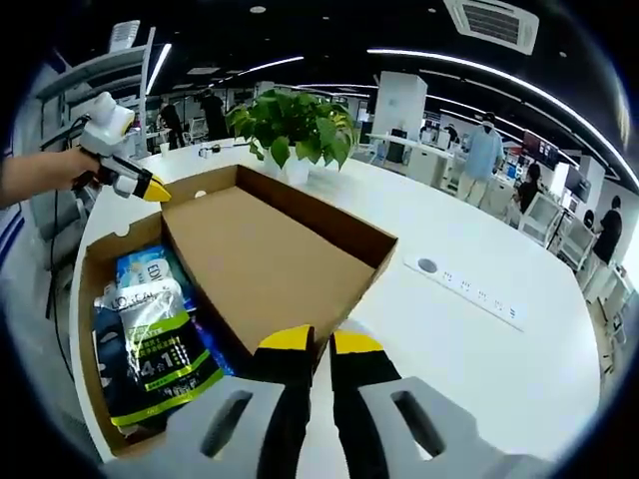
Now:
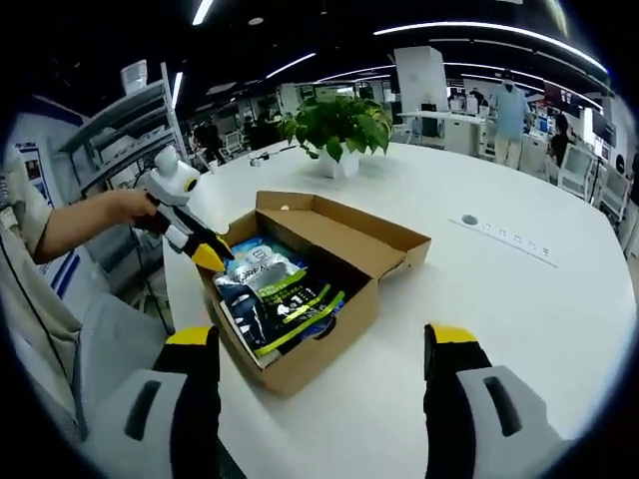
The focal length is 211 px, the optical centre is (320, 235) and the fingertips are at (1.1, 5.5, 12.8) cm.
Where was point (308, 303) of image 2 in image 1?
[178, 371]
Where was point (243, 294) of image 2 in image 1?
[112, 331]
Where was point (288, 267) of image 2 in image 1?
[172, 303]
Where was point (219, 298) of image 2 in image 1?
[91, 326]
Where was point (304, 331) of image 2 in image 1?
[164, 413]
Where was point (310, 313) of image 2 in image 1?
[177, 388]
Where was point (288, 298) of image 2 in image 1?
[158, 354]
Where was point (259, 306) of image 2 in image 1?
[123, 355]
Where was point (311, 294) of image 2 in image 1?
[184, 358]
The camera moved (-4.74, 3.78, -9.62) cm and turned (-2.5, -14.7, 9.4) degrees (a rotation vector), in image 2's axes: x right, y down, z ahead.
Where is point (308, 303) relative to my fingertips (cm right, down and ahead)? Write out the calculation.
In image 1: (178, 371)
Lens distortion: too large to triangulate
Depth ≈ 23.7 cm
Right of the camera ≈ -1.5 cm
Down from the camera ≈ 7.9 cm
From the fingertips = (right, down, depth) - fingertips = (-1.5, 7.9, 23.7) - (1.1, 5.5, 12.8) = (-2.6, 2.4, 10.9) cm
Between the fingers? no
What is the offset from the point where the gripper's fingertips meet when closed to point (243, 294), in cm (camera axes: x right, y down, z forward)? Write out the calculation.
In image 1: (112, 331)
Lens distortion: too large to triangulate
Depth ≈ 25.4 cm
Right of the camera ≈ -10.1 cm
Down from the camera ≈ 7.7 cm
From the fingertips = (right, down, depth) - fingertips = (-10.1, 7.7, 25.4) - (1.1, 5.5, 12.8) = (-11.2, 2.2, 12.6) cm
Between the fingers? no
